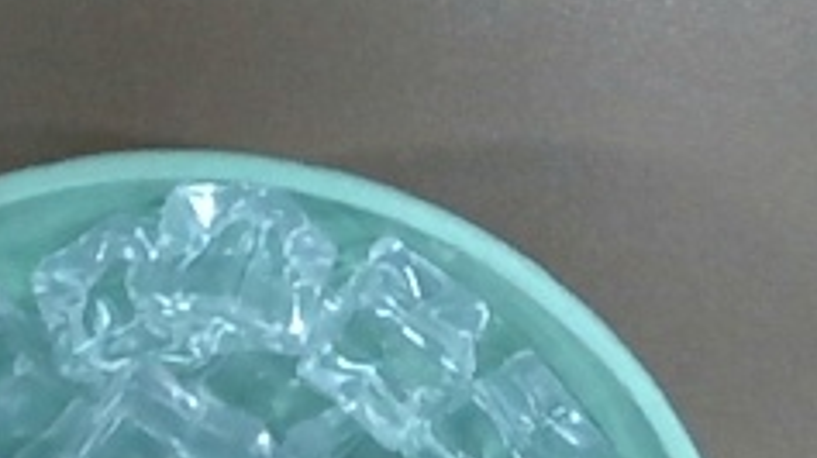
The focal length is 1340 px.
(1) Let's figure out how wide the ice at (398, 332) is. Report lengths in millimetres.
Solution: Close to 21 mm.
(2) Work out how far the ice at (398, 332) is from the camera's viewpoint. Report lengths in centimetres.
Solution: 18.2 cm, roughly.
